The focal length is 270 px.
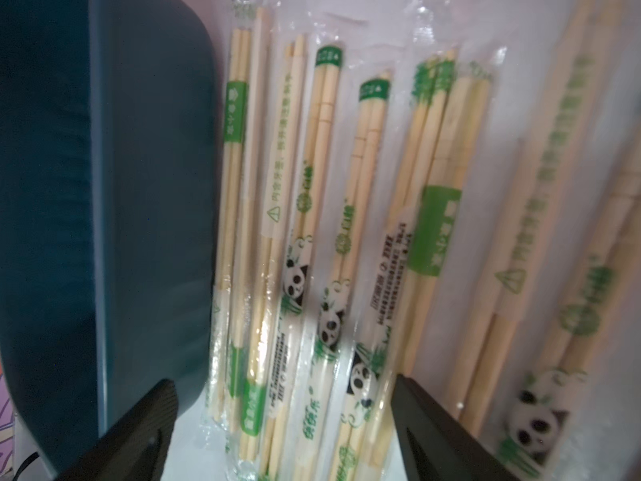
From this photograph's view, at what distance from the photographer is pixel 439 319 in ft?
0.33

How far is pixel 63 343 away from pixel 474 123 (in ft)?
1.06

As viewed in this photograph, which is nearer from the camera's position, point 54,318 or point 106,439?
point 106,439

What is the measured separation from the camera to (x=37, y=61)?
6.62 inches

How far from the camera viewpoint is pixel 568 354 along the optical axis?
0.286 feet

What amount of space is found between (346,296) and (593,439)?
79 mm

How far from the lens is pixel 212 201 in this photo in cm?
13.7

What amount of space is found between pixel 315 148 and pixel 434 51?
0.05 metres

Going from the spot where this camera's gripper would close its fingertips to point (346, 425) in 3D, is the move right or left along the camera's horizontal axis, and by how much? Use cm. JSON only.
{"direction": "right", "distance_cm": 2.1}

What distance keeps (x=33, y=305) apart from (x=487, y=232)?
0.32 metres

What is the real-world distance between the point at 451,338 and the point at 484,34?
9.2 cm

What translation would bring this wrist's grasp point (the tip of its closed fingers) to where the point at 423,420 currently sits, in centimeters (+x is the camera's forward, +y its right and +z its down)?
(-1.5, 3.9, -0.4)

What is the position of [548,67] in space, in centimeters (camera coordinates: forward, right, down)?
(8.5, 6.4, -4.6)

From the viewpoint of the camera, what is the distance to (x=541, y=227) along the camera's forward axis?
8.7 cm

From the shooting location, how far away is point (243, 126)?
0.13 m

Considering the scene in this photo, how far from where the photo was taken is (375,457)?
0.368 ft

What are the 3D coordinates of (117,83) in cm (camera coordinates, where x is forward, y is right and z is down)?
(8.5, -7.0, -5.0)

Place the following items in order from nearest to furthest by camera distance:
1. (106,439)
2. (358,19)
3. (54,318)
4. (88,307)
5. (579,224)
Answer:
1. (106,439)
2. (579,224)
3. (358,19)
4. (54,318)
5. (88,307)

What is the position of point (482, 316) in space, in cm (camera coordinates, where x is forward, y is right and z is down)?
(9.5, 5.2, 2.3)

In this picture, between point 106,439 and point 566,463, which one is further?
point 566,463

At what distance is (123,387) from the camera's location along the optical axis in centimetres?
9.7

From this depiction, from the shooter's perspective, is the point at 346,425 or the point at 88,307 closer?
the point at 346,425

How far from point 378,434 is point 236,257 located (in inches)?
3.82

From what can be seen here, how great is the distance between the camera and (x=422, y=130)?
9.9 cm

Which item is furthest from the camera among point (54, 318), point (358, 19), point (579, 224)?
point (54, 318)

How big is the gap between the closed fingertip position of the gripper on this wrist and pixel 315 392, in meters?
0.04

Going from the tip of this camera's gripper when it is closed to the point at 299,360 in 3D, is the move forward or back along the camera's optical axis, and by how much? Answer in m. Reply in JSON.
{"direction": "forward", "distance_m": 0.034}
